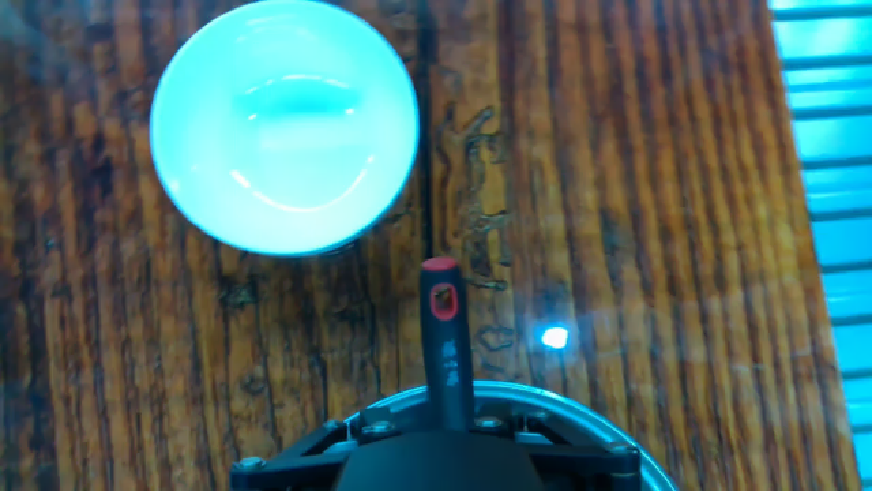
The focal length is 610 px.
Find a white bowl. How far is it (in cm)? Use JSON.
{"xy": [286, 104], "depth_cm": 42.6}
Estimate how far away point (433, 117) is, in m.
0.449
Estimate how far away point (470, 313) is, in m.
0.435
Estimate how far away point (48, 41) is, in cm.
43.3
